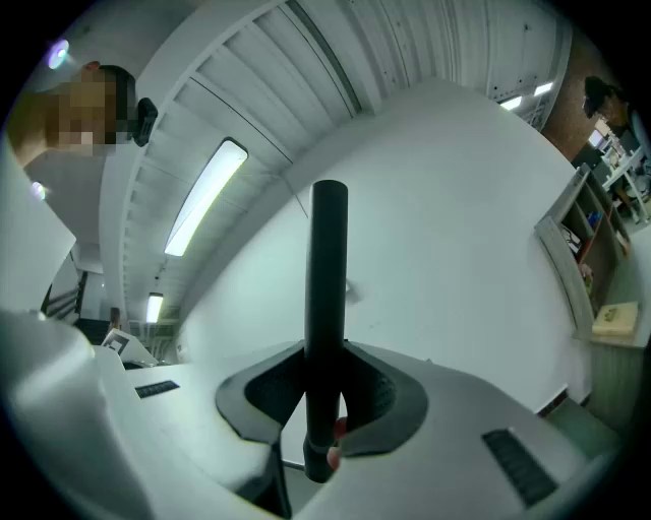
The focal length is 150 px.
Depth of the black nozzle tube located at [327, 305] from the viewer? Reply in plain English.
Roughly 78 mm.
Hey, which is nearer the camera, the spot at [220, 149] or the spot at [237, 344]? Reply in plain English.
The spot at [220, 149] is nearer.
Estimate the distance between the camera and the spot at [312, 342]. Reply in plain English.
79 mm.
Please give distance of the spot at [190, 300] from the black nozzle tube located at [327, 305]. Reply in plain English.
3007 mm or so.
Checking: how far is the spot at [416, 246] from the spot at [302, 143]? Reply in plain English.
It comes to 1316 mm.
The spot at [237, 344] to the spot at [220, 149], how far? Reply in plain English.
Straight line: 1568 mm.
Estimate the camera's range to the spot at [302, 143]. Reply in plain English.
Depth: 1203 mm.
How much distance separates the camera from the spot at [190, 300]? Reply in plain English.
Its depth is about 2009 mm.
